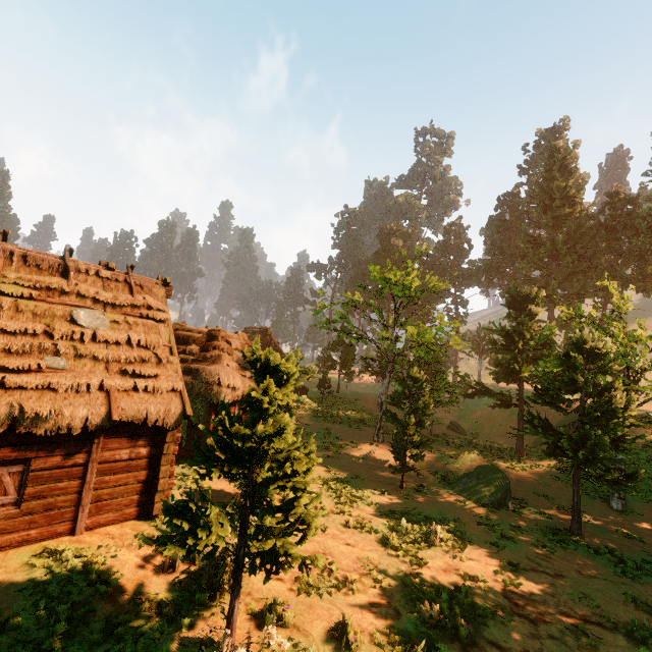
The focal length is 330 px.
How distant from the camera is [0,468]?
26.1 feet

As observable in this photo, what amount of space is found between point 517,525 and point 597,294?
1375 inches

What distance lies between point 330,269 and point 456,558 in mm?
62722

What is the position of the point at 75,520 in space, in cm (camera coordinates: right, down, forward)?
(-692, 537, 902)

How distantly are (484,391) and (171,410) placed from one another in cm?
2488

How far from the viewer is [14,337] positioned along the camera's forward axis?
8867mm

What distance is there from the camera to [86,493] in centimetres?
907

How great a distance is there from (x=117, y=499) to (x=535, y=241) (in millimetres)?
50420

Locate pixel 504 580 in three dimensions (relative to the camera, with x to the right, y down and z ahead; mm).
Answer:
(5527, 7858, 10078)

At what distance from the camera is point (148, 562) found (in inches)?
337

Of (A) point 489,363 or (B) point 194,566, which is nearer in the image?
(B) point 194,566

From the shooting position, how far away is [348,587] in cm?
901

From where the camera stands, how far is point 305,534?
19.8ft

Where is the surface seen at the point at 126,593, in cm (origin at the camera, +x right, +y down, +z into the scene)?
(-463, 622, 758)

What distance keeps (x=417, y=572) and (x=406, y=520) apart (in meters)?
3.20

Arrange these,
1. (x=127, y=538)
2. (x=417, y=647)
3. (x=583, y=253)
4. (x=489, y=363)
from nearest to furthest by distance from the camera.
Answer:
(x=417, y=647) < (x=127, y=538) < (x=583, y=253) < (x=489, y=363)

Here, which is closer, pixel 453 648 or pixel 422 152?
pixel 453 648

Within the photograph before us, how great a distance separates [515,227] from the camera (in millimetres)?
49750

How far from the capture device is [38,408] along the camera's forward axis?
26.1 ft

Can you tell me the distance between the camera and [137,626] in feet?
22.6

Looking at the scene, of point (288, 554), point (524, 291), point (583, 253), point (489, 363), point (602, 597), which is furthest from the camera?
point (489, 363)

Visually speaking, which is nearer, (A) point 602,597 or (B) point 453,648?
(B) point 453,648

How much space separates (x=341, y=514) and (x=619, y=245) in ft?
140
